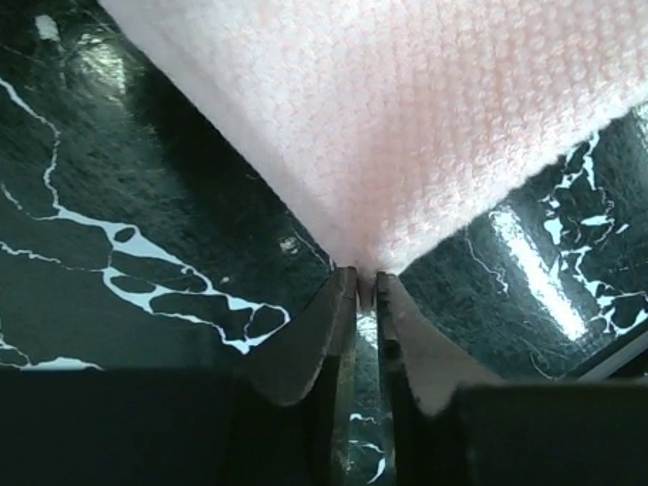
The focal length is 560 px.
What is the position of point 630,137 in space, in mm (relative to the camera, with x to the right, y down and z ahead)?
(122, -42, 209)

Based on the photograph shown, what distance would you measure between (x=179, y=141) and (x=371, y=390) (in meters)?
0.138

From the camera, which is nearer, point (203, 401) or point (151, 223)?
point (203, 401)

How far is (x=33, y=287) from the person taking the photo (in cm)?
19.1

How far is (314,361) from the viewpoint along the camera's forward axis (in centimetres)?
8.9

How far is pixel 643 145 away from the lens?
8.35 inches

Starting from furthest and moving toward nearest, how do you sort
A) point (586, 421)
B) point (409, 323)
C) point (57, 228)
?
point (57, 228) > point (409, 323) > point (586, 421)

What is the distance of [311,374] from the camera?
0.272 ft

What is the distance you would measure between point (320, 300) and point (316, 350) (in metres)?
0.027

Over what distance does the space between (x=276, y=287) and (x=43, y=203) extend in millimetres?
82

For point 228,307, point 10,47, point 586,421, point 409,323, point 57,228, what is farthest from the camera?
point 228,307

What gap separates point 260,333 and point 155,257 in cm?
5.1

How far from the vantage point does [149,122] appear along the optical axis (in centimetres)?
17.0

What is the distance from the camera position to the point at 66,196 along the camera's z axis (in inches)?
6.96

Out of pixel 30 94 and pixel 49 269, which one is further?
pixel 49 269

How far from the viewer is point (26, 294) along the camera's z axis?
0.191m

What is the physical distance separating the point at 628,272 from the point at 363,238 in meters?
0.160

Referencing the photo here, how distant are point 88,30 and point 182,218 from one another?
0.207ft

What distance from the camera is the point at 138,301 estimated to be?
201 mm

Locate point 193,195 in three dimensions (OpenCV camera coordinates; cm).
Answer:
(-4.2, -1.6, 18.5)

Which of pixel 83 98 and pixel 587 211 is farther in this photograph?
pixel 587 211

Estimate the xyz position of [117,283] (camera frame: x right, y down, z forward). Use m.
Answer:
(-0.070, 0.014, 0.196)

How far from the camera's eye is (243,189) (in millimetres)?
187
